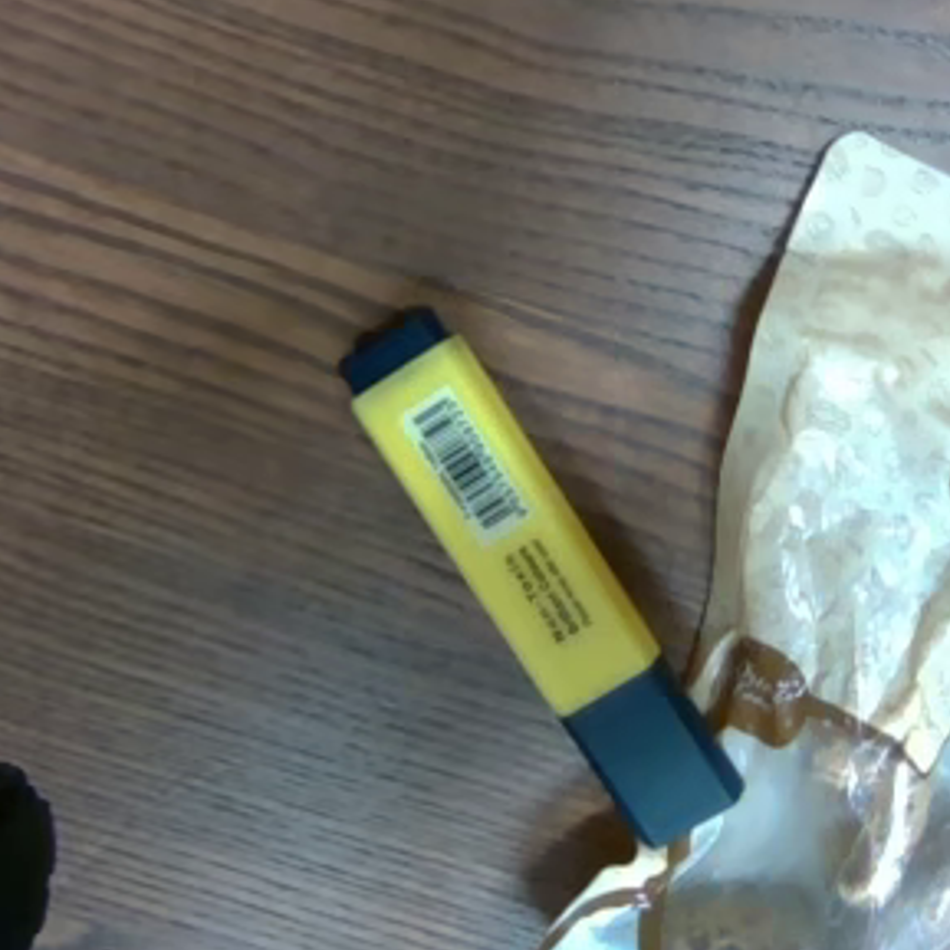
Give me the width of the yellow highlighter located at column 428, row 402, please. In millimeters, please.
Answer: About 24 millimeters
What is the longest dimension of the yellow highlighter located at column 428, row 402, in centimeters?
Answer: About 11.6 centimeters
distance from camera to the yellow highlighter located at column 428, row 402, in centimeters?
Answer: About 20.3 centimeters
